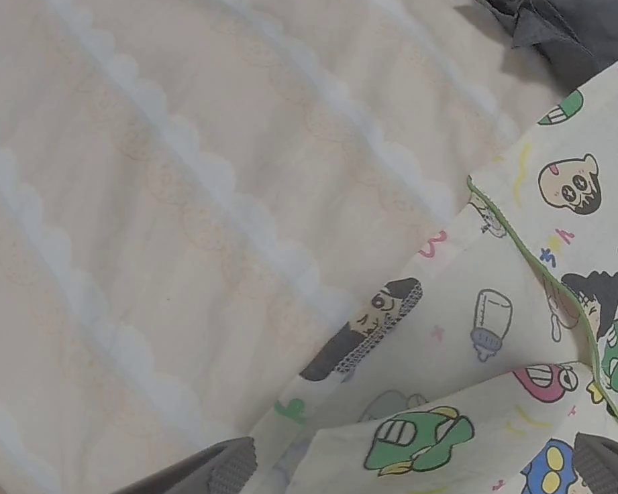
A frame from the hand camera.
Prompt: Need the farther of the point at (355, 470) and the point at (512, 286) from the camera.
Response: the point at (512, 286)

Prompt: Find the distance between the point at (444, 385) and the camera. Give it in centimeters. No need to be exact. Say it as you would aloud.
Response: fifteen centimetres

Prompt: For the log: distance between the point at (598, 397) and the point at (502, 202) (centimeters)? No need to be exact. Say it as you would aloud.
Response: fourteen centimetres

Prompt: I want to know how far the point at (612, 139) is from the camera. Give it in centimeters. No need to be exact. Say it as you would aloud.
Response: sixteen centimetres

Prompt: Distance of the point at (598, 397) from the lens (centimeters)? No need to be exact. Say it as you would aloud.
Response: fifteen centimetres

